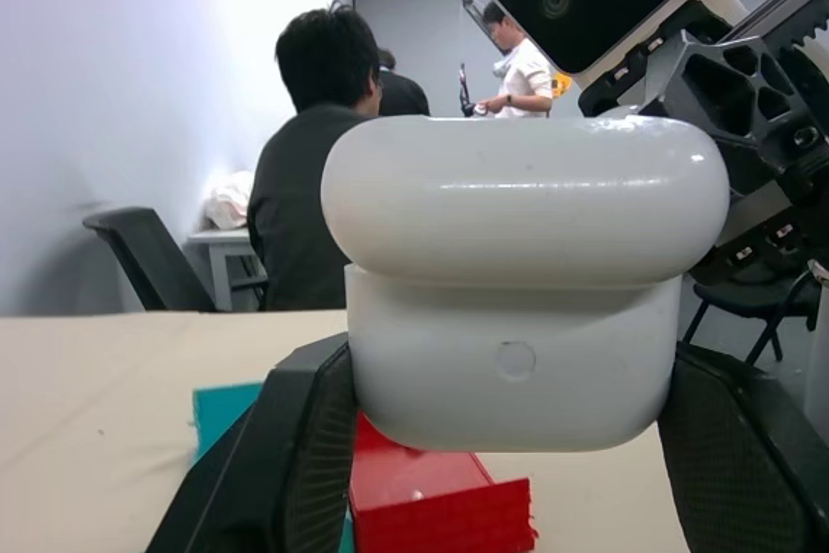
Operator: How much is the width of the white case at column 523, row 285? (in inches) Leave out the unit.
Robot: 2.0
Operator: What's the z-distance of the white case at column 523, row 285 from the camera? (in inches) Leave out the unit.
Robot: 3.1
